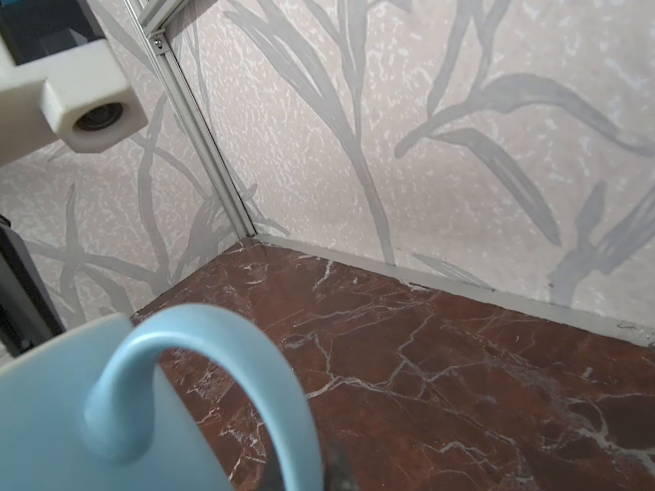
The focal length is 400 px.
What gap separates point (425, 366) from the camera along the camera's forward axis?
344 millimetres

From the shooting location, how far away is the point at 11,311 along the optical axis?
118mm

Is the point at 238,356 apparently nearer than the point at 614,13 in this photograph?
Yes

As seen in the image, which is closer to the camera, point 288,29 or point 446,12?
point 446,12

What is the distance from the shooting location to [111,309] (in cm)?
70.6

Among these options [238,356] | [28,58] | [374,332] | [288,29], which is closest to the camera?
[238,356]

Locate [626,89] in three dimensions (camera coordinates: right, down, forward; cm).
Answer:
(18.8, -9.3, 26.2)

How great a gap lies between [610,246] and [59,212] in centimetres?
74.0

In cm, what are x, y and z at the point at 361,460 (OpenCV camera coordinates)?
(2.3, 14.4, 29.5)

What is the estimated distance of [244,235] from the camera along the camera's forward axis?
820 mm

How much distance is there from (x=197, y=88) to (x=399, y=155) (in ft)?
1.431

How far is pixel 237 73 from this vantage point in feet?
1.887

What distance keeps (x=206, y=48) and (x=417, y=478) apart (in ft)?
1.955

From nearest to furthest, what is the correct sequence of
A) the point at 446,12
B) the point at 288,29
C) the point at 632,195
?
the point at 632,195, the point at 446,12, the point at 288,29

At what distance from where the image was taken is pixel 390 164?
0.447 meters

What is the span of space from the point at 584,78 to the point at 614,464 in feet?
0.727

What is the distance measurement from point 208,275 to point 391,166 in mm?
390

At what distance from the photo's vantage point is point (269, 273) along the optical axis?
0.601 metres

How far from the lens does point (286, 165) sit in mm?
609

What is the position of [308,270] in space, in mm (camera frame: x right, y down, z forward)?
(-30, 32, 564)

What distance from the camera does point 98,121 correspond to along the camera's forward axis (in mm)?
150

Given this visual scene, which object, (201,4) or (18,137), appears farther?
(201,4)

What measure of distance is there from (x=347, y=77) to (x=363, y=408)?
1.005 feet
